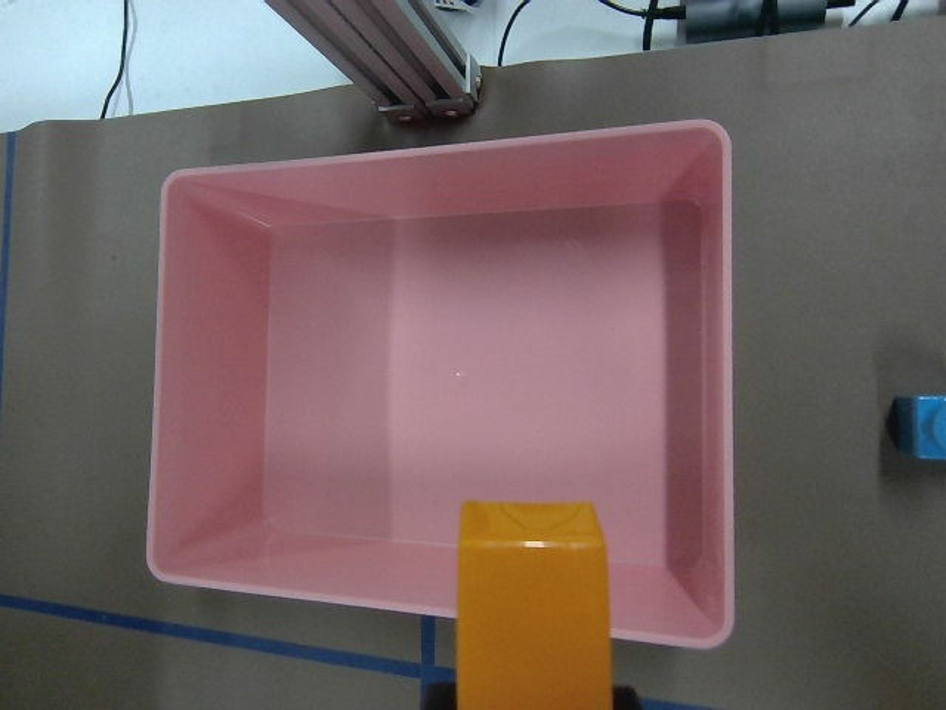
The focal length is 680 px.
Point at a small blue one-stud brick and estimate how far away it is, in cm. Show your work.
Pixel: (921, 414)
Endpoints: (920, 397), (920, 457)
Size in the image = 457 - 397 = 60 px
True size ~ 3.0 cm
Depth = focal length * true size / size in the image = 680 * 3.0 / 60 = 34.0 cm
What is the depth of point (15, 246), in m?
0.587
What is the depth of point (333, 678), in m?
0.472
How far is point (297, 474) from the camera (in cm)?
48.7
